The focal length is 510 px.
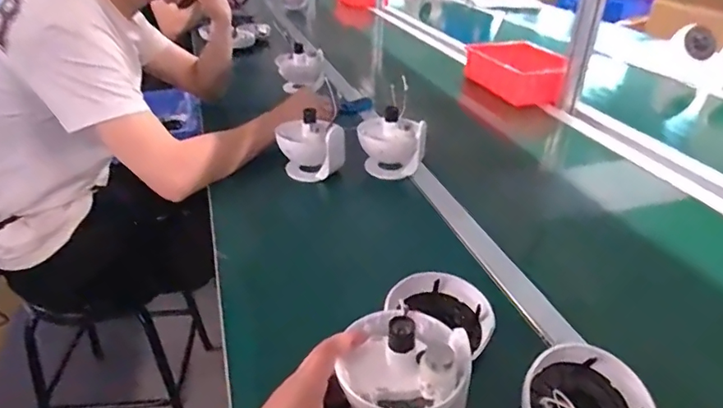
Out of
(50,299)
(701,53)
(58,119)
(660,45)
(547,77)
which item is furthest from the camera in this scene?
(660,45)

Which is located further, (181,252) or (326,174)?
(181,252)

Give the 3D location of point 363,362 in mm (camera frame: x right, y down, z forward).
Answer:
(2, 145, 465)

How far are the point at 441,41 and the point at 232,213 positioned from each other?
2176 millimetres

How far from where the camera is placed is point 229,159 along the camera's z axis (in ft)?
2.893

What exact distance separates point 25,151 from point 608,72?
1797 mm

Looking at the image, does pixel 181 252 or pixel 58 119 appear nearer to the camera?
pixel 58 119

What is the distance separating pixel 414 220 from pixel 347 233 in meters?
0.127

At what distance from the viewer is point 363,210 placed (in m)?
0.923

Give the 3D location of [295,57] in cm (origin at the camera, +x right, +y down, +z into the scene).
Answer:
(-16.6, -36.8, 127.2)

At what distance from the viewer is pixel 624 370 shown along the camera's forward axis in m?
0.477

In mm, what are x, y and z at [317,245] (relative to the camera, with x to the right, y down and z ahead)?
(-82, 77, 944)

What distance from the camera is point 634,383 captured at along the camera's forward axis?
1.544 ft

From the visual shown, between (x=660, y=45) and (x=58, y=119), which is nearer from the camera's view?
(x=58, y=119)

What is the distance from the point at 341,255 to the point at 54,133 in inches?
20.71

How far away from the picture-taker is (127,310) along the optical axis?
3.672 ft

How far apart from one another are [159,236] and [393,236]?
487 millimetres

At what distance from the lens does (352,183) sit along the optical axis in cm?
90.9

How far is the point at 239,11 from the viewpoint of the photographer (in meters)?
2.221

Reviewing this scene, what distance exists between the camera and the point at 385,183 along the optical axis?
35.53 inches

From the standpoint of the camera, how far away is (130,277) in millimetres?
1078

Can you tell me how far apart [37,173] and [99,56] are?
27.1 cm

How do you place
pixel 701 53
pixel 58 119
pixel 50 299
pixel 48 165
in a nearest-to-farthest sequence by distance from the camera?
pixel 58 119
pixel 48 165
pixel 50 299
pixel 701 53
